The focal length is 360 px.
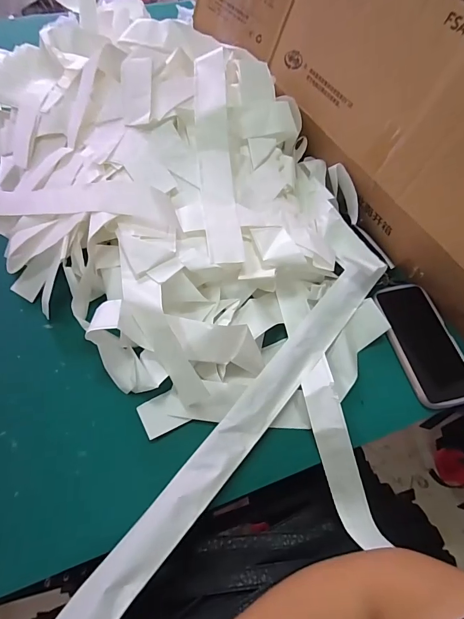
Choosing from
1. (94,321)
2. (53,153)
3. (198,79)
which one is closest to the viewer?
(94,321)

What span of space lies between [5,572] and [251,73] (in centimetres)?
70.2

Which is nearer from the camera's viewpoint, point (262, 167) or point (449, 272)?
point (449, 272)

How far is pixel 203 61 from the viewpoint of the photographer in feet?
1.752

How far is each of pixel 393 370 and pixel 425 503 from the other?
2.923 ft

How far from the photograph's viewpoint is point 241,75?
21.48 inches

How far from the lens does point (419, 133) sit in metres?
0.452

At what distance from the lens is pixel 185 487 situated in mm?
360

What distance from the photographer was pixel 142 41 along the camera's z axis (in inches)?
22.97

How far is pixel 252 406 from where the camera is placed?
407 millimetres

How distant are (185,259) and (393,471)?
1020 millimetres

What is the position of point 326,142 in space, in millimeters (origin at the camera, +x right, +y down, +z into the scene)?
(146, -259, 561)

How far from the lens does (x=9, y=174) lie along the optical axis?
0.594 m

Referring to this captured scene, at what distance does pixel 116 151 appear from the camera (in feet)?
1.638

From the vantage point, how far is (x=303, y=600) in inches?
10.99

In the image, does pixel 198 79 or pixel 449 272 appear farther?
pixel 198 79

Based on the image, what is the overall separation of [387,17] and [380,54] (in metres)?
0.039

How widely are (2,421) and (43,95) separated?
20.44 inches

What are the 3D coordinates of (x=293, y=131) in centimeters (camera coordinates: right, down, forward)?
(9.5, -27.6, 56.0)

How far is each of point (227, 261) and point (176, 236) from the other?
7.6 centimetres

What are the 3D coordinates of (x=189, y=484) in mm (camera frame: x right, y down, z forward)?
(-43, 175, 361)

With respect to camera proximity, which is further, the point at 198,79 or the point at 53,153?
the point at 53,153

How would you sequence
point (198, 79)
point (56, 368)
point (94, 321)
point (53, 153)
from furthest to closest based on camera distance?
point (53, 153) → point (198, 79) → point (56, 368) → point (94, 321)
